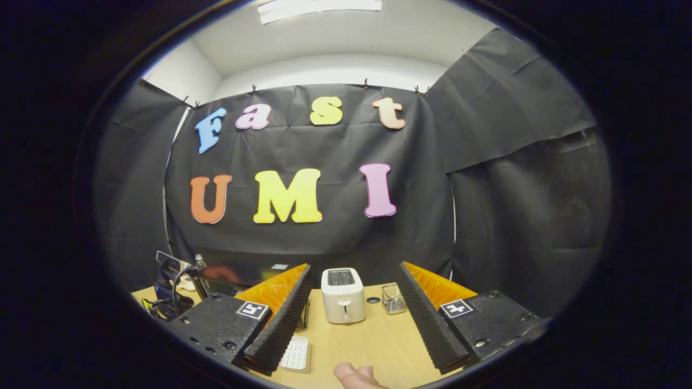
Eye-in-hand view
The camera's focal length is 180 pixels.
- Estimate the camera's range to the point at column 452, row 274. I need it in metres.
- about 0.807 m
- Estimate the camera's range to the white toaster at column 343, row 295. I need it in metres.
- about 0.425 m
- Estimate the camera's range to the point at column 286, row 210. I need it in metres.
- about 0.841 m
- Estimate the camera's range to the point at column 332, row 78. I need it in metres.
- about 1.005 m
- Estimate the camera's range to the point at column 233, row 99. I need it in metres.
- about 0.864 m
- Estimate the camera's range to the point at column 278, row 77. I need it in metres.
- about 0.947 m
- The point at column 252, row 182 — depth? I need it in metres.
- about 0.841 m
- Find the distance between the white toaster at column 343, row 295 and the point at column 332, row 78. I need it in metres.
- about 1.463 m
